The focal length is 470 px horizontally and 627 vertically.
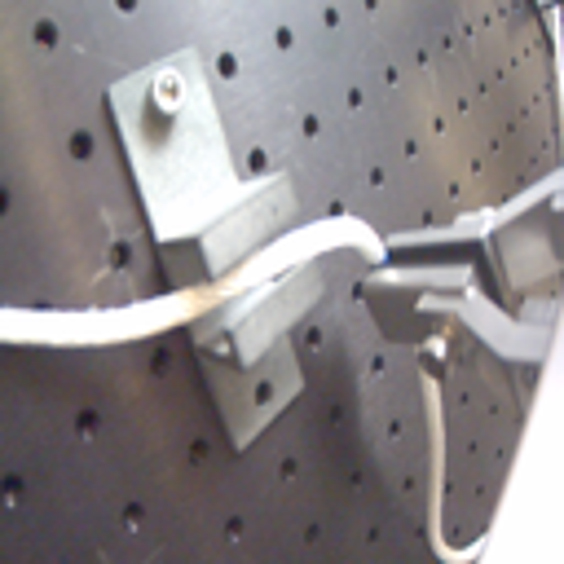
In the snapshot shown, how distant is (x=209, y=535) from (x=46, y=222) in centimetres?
8.4

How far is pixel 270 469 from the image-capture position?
148 mm

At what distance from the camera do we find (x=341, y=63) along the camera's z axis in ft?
0.538

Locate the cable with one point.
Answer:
(134, 323)

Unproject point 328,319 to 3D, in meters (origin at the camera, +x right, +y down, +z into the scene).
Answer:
(0.015, 0.009, 0.162)

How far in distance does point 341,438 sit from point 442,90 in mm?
130

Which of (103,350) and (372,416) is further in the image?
(372,416)

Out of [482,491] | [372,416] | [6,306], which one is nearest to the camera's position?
[6,306]

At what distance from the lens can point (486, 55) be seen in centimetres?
23.2

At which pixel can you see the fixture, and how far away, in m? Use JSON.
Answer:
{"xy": [222, 244], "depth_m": 0.105}

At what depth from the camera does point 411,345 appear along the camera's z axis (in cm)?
19.2

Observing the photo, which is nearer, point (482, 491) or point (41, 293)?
point (41, 293)

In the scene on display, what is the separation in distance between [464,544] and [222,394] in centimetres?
17.3

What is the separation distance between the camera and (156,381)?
124 millimetres

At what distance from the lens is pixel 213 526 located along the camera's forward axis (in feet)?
0.445

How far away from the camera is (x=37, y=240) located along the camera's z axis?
104 millimetres

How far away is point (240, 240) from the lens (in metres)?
0.108

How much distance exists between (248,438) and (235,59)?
0.088m

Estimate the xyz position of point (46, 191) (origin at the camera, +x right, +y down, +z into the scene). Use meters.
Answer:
(-0.060, -0.018, 0.105)
